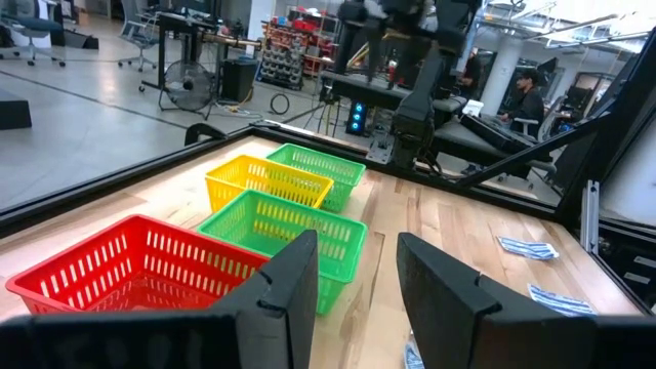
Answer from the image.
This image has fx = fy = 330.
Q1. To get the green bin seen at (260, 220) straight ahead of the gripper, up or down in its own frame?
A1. down

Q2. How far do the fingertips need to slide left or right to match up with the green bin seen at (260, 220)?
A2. left 10.0 cm

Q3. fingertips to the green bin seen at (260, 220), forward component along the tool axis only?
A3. 28.7 cm

